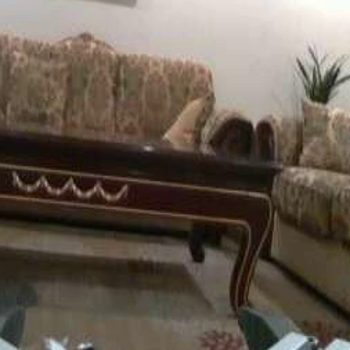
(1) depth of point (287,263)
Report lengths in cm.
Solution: I'd say 252.3 centimetres.
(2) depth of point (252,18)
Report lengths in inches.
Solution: I'd estimate 153.1 inches.
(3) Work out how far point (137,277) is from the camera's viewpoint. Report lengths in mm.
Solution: That's 2169 millimetres.
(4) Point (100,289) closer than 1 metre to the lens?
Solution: no
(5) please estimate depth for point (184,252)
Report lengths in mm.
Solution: I'd estimate 2677 millimetres.
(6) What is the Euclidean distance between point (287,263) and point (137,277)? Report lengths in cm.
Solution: 85.2 centimetres or so.
